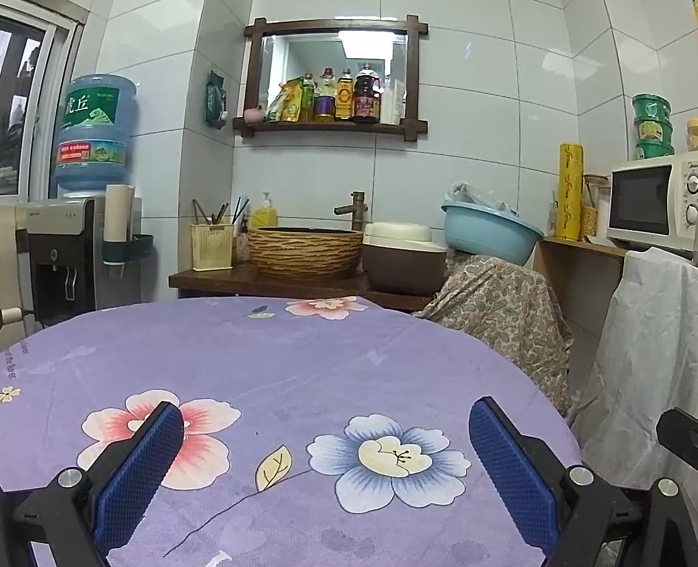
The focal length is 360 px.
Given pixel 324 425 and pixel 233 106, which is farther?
pixel 233 106

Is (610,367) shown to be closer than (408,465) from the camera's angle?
No

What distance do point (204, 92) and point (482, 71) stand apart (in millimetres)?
1087

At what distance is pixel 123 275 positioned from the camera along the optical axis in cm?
95.1

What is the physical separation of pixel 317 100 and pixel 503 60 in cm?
81.0

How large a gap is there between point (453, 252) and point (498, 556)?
3.405ft

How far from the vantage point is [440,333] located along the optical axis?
57.9 centimetres

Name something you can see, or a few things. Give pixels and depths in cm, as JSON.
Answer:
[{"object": "purple counter", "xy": [267, 352], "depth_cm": 47.2}]

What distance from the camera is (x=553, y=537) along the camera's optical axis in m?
0.05

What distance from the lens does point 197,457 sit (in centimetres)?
25.3

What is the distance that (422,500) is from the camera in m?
0.23

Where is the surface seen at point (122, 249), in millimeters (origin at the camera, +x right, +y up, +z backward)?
(-643, 106, -871)

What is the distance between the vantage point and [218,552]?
0.16m

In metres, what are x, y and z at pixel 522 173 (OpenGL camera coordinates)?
(0.704, 0.445, -1.278)

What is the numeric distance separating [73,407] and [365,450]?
0.30 metres

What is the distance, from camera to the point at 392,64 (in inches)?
49.53

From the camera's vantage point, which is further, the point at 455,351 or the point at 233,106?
the point at 233,106

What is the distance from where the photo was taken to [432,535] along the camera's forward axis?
19.4 centimetres
